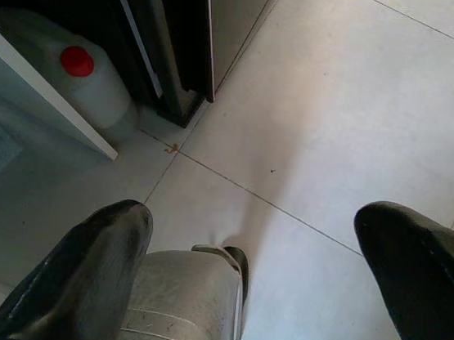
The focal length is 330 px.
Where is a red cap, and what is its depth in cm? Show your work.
Pixel: (77, 74)
Edge pixels: (60, 61), (93, 61)
Apparent size = 93 - 60 = 33 px
Actual size: about 4.4 cm
Distance = focal length * actual size / apparent size = 330 * 4.4 / 33 = 44.0 cm
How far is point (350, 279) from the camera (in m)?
0.658
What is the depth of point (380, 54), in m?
0.780
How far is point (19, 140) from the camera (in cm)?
69.6
